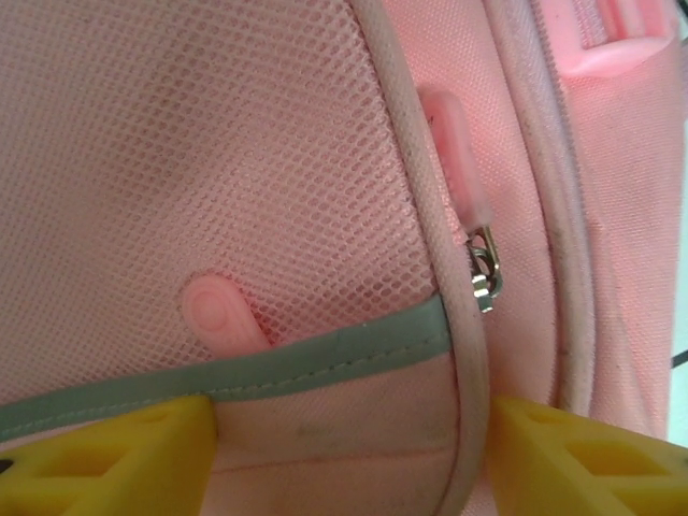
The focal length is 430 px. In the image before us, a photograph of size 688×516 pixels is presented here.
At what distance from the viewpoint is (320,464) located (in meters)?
0.095

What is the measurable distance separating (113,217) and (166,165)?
16mm

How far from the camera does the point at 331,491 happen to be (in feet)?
0.314

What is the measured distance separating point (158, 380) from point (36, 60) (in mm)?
69

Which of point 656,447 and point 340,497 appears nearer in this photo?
point 656,447

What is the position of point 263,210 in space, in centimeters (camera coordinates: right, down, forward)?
(-1.5, -1.0, 8.2)

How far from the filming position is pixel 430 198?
77 millimetres

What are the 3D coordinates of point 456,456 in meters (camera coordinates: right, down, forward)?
(0.024, 0.041, 0.088)

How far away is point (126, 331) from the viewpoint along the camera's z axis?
0.091m

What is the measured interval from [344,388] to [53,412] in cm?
6.8

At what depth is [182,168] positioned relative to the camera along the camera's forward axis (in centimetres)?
8.2

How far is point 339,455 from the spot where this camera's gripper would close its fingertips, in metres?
0.009

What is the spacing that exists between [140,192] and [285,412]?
0.176 ft

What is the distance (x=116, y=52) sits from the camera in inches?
3.11

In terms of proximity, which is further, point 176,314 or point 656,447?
point 176,314

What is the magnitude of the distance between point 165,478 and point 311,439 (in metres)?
0.031

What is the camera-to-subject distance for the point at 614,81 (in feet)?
0.348

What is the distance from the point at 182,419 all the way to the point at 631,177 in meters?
0.119

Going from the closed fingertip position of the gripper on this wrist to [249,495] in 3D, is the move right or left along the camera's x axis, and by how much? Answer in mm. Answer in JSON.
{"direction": "left", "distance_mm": 23}

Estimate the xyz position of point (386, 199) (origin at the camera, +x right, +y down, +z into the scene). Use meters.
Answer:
(0.008, -0.011, 0.077)

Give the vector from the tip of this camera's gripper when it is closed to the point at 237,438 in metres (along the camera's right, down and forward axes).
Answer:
(-0.025, 0.005, 0.001)

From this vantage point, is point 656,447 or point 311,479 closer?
point 656,447

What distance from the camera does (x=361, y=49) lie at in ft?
0.243

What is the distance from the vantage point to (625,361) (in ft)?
0.325
